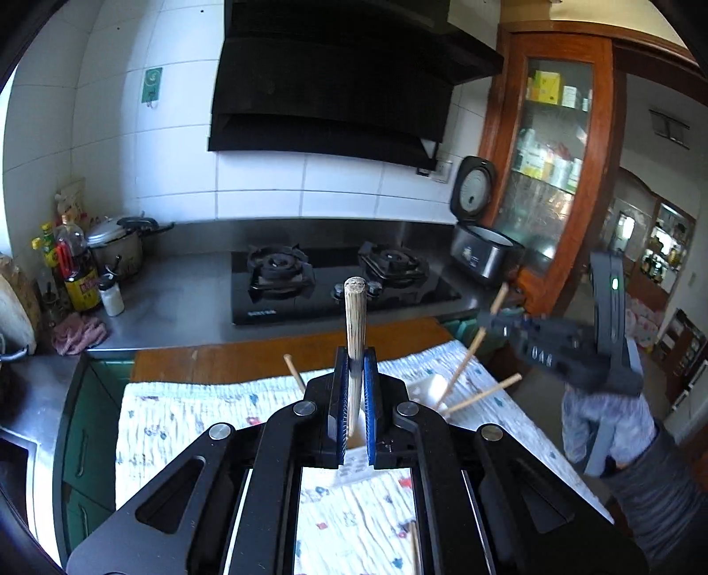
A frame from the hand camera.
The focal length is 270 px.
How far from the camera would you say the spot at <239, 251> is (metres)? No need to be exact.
0.98
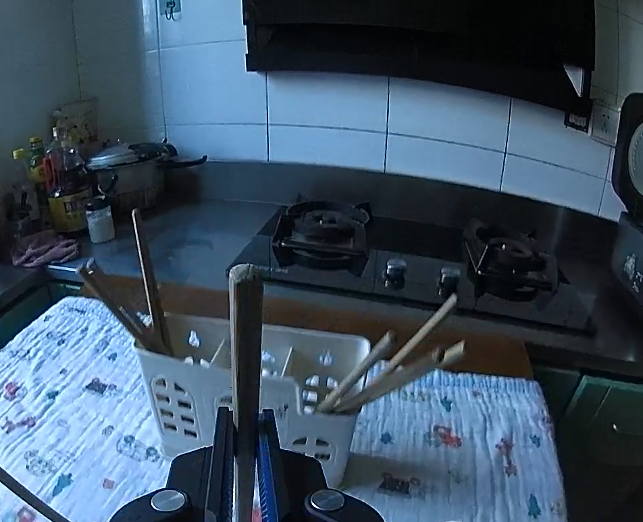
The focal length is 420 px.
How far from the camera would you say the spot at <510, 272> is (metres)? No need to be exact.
0.85
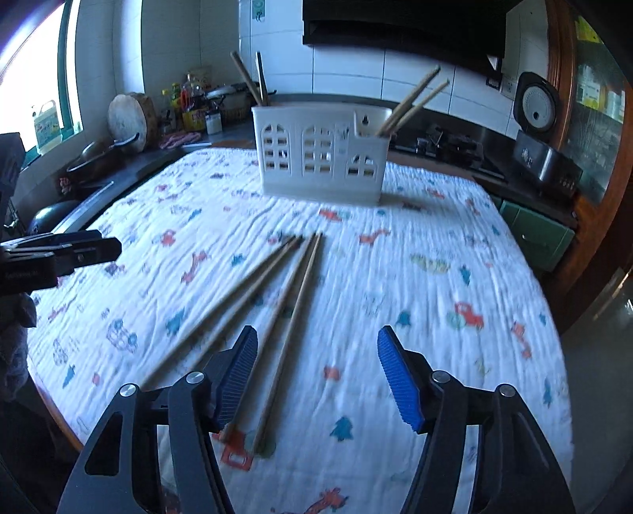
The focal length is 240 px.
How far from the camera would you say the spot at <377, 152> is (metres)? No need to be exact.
0.30
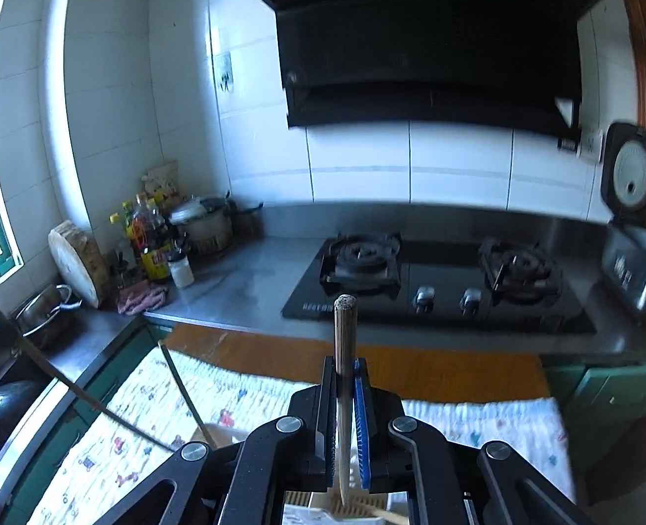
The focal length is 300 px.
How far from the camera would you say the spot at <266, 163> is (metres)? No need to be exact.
1.03
